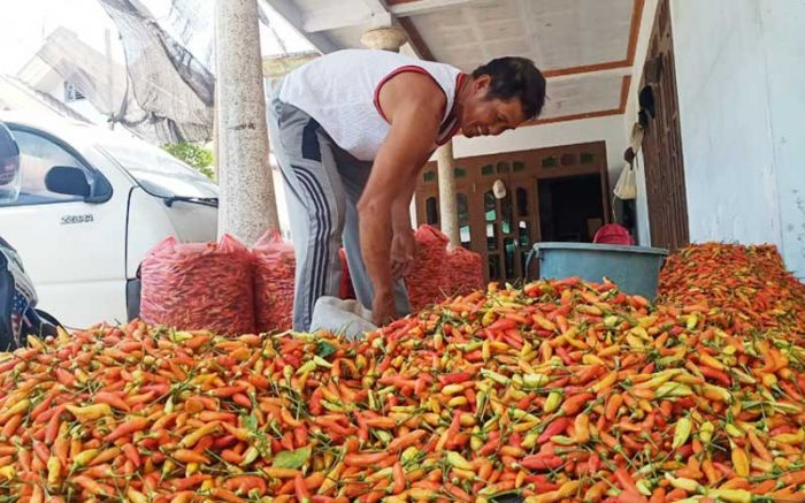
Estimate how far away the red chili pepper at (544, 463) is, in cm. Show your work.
Edges: (519, 462), (563, 462)
Real size ≈ 8.4 cm
Apparent size = 563 - 519 = 44 px
Focal length ≈ 690 px
Distance from the camera = focal length × real size / apparent size = 690 × 8.4 / 44 = 131.7 cm
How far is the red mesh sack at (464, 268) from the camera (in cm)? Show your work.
Edges: (460, 246), (460, 294)
Real size ≈ 36.3 cm
Apparent size = 294 - 246 = 48 px
Distance from the camera = focal length × real size / apparent size = 690 × 36.3 / 48 = 521.8 cm
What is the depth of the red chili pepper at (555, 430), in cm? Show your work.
Edges: (538, 438), (569, 420)
Real size ≈ 7.3 cm
Apparent size = √((569 - 538)² + (438 - 420)²) = 36 px
Distance from the camera = focal length × real size / apparent size = 690 × 7.3 / 36 = 139.9 cm
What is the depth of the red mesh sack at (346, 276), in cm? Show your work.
Edges: (340, 248), (352, 299)
Real size ≈ 28.0 cm
Apparent size = √((352 - 340)² + (299 - 248)²) = 52 px
Distance from the camera = focal length × real size / apparent size = 690 × 28.0 / 52 = 371.5 cm
